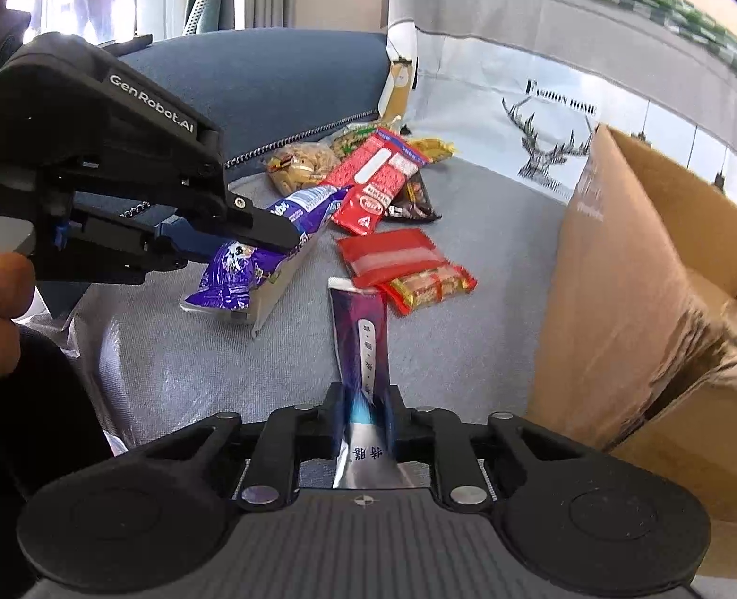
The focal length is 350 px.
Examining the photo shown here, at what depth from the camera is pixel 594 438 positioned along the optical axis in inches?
3.58

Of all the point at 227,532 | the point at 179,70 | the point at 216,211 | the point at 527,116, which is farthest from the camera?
the point at 527,116

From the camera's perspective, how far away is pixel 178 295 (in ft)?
0.70

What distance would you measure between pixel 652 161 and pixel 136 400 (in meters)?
0.49

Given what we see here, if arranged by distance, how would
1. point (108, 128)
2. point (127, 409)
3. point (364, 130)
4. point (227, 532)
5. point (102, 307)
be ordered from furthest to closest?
1. point (364, 130)
2. point (102, 307)
3. point (127, 409)
4. point (108, 128)
5. point (227, 532)

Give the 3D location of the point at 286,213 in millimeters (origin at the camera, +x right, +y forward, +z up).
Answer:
(-41, 169, 43)

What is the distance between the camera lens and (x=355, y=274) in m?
0.24

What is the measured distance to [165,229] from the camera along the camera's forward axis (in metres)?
0.13

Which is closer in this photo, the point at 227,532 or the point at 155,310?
the point at 227,532

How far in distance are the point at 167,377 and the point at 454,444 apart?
162 millimetres

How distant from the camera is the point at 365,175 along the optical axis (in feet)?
0.99

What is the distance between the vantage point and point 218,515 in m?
0.05

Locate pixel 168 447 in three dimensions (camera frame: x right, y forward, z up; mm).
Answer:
(-47, 68, -35)

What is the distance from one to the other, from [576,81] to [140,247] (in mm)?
642

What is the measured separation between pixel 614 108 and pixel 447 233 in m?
0.44

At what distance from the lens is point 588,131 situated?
1.469 ft

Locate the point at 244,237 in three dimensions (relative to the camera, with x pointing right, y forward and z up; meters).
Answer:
(-0.049, 0.134, 0.025)

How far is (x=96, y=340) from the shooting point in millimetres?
179

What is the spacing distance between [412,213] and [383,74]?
1.049ft

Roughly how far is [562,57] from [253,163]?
20.95 inches

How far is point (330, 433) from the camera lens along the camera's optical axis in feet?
0.29

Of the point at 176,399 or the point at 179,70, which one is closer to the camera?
the point at 176,399

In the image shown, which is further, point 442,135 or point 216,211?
point 442,135
